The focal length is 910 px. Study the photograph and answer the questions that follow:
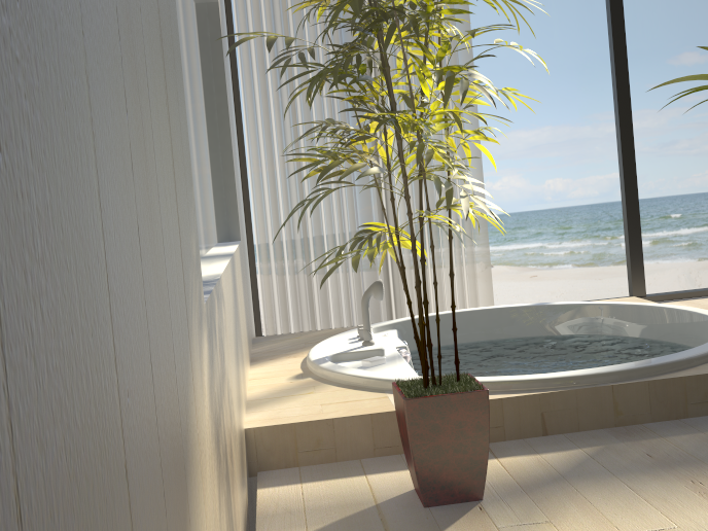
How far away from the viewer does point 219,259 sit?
2644mm

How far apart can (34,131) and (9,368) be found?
0.14 metres

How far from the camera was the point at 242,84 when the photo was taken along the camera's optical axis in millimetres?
4533

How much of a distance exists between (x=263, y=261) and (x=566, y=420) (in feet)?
7.49

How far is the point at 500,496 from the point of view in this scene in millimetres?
2183

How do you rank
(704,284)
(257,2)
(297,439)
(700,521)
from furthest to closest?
1. (704,284)
2. (257,2)
3. (297,439)
4. (700,521)

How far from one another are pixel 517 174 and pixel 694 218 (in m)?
2.99

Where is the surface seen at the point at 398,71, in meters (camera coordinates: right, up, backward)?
(0.12, 0.54, -2.50)

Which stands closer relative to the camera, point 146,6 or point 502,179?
point 146,6

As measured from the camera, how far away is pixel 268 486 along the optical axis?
2.43m

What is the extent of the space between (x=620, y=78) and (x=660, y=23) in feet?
35.7

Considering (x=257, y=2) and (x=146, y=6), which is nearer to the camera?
(x=146, y=6)

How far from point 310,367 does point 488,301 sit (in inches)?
66.1

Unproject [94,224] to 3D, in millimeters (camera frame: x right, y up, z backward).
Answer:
(-177, 28, -626)

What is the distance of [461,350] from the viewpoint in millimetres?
3964

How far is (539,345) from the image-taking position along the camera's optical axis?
3.91 m

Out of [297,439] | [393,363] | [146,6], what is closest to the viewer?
[146,6]

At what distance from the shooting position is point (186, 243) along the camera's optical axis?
1.30 metres

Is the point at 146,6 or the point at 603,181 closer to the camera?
the point at 146,6

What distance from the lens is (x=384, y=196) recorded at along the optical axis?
15.3ft

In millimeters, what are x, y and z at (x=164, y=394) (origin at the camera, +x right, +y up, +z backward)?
(-187, -127, -914)

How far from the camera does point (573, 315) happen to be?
4.08m

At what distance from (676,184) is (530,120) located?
2625 millimetres
